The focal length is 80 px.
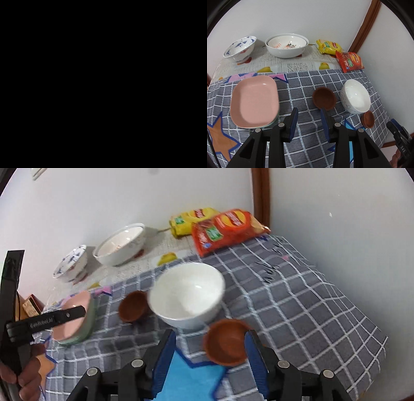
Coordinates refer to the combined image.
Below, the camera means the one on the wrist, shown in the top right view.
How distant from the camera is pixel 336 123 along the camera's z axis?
0.253 ft

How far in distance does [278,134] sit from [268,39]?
38.8 cm

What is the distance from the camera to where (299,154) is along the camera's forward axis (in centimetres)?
14.6

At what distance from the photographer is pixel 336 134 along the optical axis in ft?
0.22

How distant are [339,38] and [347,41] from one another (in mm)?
100

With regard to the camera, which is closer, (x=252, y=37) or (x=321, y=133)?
(x=321, y=133)

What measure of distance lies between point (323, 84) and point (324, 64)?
114 millimetres

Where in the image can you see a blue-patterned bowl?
(240, 48)

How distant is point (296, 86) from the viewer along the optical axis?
0.828ft

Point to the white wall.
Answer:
(310,19)

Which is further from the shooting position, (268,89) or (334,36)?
(334,36)

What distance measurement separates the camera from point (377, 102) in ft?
0.98

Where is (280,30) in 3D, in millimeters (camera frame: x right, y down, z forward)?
(-157, -317, 317)

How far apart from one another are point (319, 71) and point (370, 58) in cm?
47.4

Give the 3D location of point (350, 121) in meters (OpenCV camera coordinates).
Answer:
(0.135, 0.103, 0.223)

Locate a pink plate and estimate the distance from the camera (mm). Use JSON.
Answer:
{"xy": [254, 101], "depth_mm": 180}

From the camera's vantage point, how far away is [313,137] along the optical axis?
0.18 m

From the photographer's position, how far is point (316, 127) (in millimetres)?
185

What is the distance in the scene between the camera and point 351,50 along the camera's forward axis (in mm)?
554

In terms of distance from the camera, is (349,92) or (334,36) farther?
(334,36)
